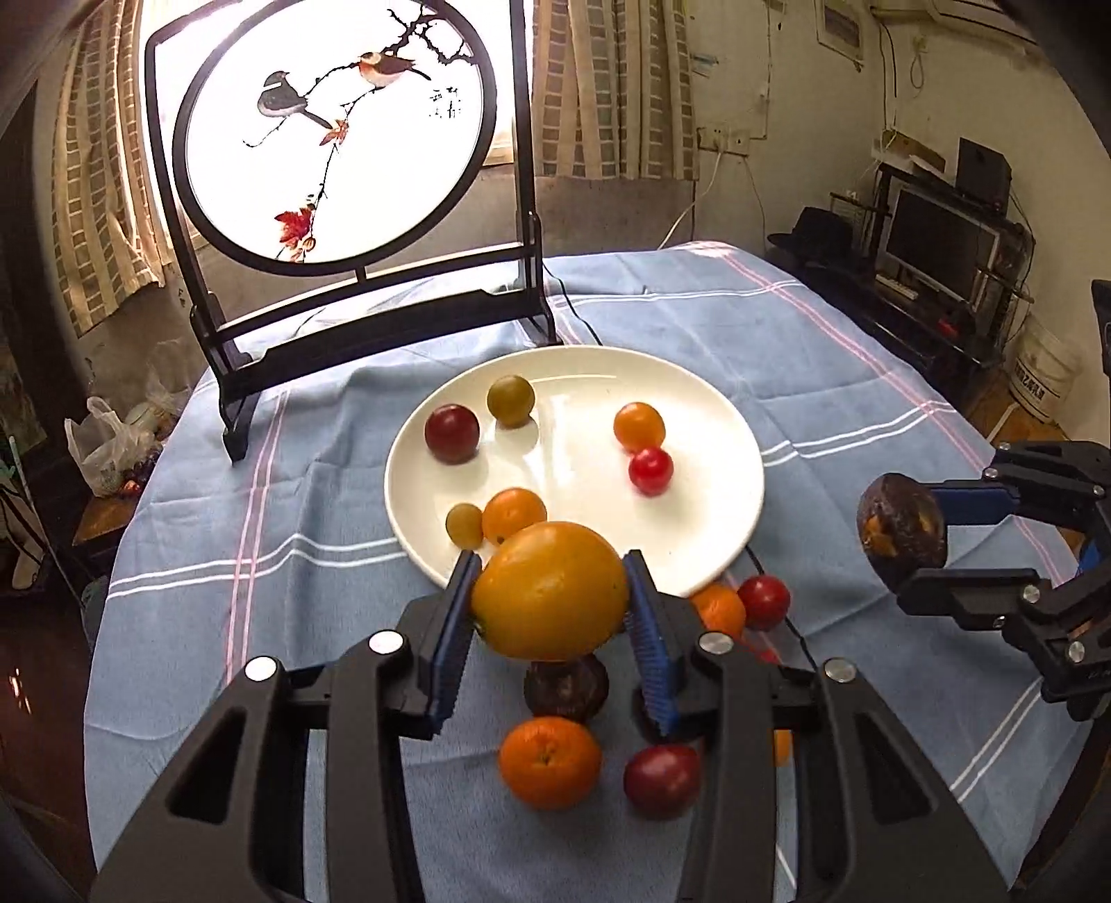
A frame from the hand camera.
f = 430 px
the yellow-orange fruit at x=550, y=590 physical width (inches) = 1.5
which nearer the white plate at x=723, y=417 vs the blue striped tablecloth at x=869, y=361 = white plate
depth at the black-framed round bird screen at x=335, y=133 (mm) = 252
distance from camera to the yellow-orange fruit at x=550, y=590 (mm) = 93
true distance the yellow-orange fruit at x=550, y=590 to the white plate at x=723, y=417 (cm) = 25.5
